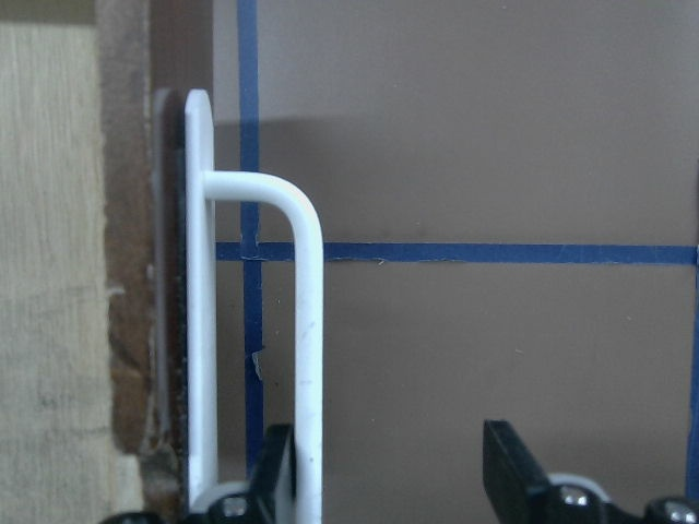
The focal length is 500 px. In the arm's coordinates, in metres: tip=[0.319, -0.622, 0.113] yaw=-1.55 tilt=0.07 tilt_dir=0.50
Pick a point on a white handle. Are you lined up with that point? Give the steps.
White handle: pixel (208, 185)
Spot straight below the gripper: (382, 365)
Offset right in the image ≈ -0.047 m
Offset up in the image ≈ 0.081 m
Image right, in the arm's axes = (cos(yaw), sin(yaw)) = (cos(-1.55), sin(-1.55)) = (0.021, -1.000)
Image up, in the arm's axes = (-sin(yaw), cos(yaw)) = (1.000, 0.021)
Move = offset right * image right + offset up * image up = -0.047 * (0.021, -1.000) + 0.081 * (1.000, 0.021) = (0.080, 0.049) m
New position = tip + move = (0.319, -0.622) + (0.080, 0.049) = (0.399, -0.573) m
Distance to move = sqrt(0.080^2 + 0.049^2) = 0.094 m
Lined up (within 0.02 m)? 0.094 >= 0.02, so no
